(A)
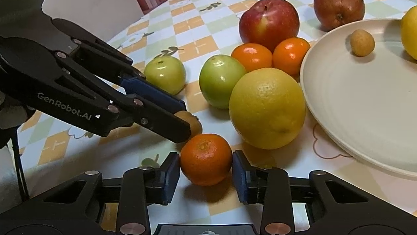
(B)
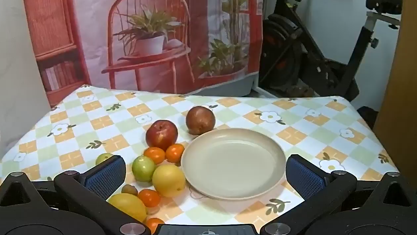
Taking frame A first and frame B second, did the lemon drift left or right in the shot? left
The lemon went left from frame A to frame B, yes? yes
